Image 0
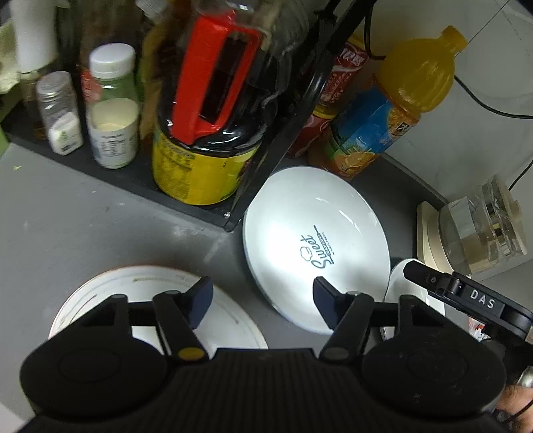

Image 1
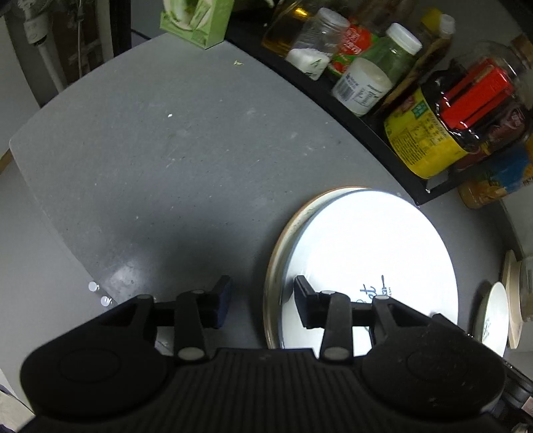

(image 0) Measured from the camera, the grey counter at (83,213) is 210 millimetres away.
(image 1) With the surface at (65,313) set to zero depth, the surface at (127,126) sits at 57 millimetres.
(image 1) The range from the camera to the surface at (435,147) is 212 millimetres.
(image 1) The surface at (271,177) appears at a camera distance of 222 millimetres.
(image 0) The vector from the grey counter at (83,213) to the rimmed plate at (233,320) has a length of 186 millimetres.
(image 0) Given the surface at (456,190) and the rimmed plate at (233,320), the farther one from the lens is the surface at (456,190).
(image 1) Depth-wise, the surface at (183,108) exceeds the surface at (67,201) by 57 millimetres.
